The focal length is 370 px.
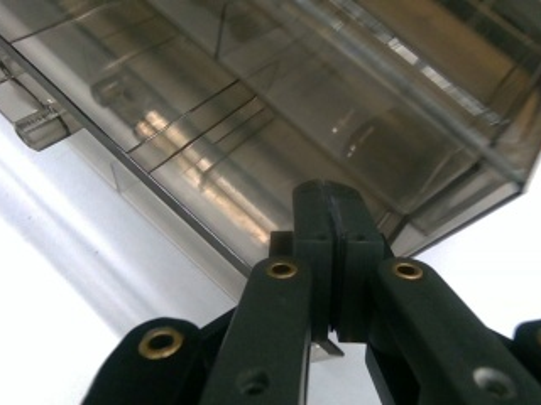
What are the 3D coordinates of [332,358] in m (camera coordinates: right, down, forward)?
(0.025, 0.062, 0.145)

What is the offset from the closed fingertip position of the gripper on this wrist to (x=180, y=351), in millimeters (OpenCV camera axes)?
(-30, 16, -55)

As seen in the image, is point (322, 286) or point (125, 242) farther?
point (125, 242)

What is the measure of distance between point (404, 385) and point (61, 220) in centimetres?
13.8

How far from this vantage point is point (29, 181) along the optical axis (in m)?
0.153

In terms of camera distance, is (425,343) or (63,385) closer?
(425,343)

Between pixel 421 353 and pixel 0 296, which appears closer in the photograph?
pixel 421 353

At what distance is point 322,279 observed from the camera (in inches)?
3.09

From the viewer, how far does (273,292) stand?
6.5cm

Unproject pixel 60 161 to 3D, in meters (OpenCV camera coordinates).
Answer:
(-0.088, -0.017, 0.160)

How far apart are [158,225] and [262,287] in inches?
3.83

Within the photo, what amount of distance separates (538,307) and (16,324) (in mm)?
233

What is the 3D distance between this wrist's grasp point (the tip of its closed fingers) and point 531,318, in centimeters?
14.5

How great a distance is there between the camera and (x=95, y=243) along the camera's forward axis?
148 millimetres

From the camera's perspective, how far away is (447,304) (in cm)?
5.9

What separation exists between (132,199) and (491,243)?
0.604 ft

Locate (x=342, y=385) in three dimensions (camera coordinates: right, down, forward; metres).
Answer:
(0.029, 0.073, 0.143)

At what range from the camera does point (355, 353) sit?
149mm

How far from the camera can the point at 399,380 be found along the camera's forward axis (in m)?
0.066

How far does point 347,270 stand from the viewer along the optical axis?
0.076m

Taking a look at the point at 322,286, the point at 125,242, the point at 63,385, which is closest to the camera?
the point at 322,286

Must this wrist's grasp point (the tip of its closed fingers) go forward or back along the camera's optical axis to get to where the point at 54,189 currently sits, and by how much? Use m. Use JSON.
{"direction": "forward", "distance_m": 0.042}

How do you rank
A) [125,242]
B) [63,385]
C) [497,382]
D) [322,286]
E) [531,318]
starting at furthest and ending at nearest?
[531,318], [125,242], [63,385], [322,286], [497,382]

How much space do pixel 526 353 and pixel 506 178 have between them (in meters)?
0.032

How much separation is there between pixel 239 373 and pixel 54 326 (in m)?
0.111

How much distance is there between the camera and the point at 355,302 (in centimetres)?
7.8

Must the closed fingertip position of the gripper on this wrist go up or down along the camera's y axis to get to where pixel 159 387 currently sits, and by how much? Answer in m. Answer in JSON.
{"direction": "down", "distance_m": 0.019}
